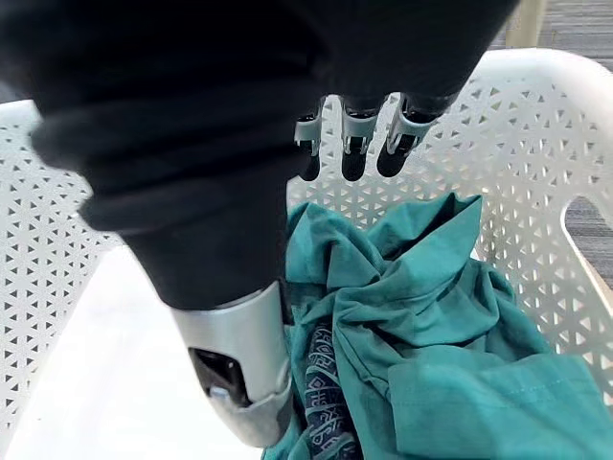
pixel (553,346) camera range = 0.169 meters
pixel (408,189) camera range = 0.240 meters
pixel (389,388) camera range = 0.150 meters
